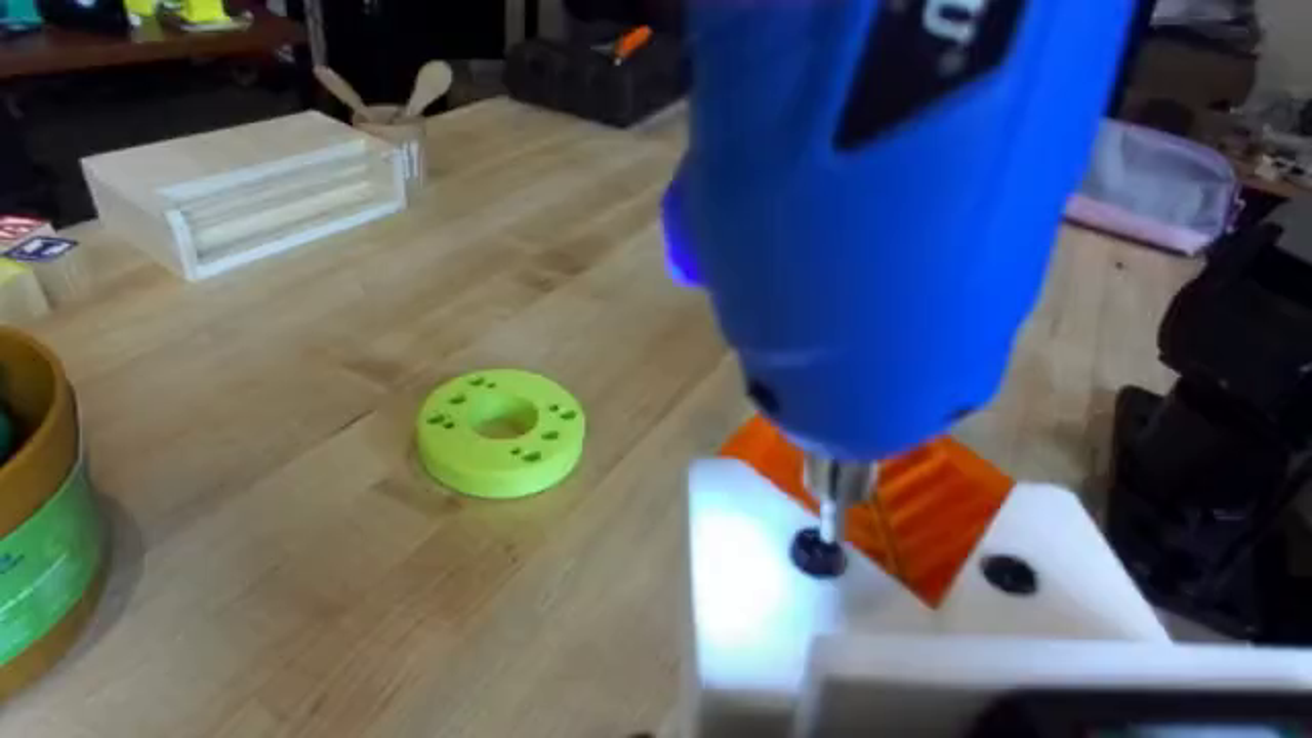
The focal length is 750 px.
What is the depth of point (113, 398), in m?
0.418
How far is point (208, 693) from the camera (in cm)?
29.1
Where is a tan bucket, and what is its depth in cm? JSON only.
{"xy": [37, 521], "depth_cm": 26.3}
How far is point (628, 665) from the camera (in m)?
0.321
